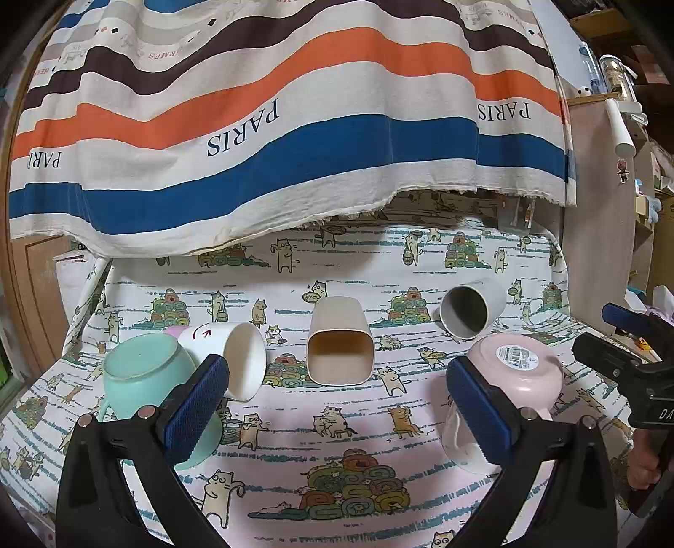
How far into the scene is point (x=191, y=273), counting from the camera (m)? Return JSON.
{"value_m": 0.355}
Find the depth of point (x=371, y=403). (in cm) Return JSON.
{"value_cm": 23.6}
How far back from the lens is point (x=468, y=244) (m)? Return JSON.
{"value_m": 0.409}
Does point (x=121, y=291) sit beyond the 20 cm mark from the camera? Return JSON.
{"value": true}
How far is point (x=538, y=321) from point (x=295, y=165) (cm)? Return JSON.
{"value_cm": 54.9}
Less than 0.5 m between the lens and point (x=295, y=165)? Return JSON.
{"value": true}
